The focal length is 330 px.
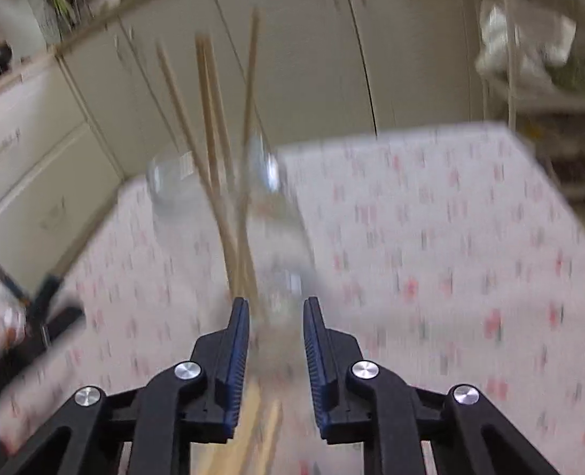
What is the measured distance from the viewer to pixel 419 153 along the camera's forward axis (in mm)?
318

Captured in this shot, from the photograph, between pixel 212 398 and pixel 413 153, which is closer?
pixel 212 398

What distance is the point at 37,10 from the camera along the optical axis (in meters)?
1.09

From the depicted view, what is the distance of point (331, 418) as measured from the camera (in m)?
0.07

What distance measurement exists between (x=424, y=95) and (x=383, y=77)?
0.13 metres

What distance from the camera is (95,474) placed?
46mm

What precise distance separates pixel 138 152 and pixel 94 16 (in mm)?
834

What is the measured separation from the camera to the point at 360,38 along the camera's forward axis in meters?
0.78

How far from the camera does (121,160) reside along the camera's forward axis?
1.32 meters

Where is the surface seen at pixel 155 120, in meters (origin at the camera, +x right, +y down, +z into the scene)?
(-0.522, -0.448, 1.129)

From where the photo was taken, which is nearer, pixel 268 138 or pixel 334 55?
pixel 334 55

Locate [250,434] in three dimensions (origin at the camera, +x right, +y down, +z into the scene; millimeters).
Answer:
(-23, 115, 166)

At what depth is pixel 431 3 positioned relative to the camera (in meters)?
0.64

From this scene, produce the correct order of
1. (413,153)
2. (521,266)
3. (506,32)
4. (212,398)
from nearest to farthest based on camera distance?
(212,398) < (521,266) < (413,153) < (506,32)

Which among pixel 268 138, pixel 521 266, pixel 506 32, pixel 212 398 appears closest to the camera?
pixel 212 398

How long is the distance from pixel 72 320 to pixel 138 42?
1099 millimetres

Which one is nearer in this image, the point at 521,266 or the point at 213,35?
the point at 521,266

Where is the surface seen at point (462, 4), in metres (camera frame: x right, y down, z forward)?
(0.451, -0.596, 0.605)

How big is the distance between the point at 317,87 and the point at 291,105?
10.7 cm

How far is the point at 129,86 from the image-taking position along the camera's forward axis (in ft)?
3.38

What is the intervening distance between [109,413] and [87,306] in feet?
0.88

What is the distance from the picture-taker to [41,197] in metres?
0.97

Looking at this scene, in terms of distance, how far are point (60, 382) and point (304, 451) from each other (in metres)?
0.22
